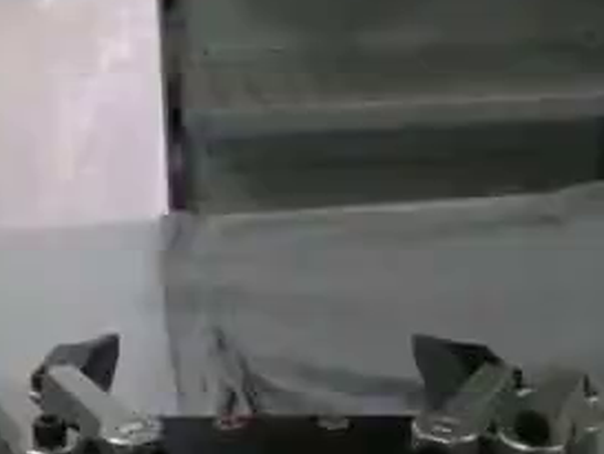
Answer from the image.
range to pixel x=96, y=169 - 1681 mm
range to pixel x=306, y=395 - 363 mm
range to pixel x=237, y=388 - 367 mm
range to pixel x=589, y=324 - 432 mm
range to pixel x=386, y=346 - 405 mm
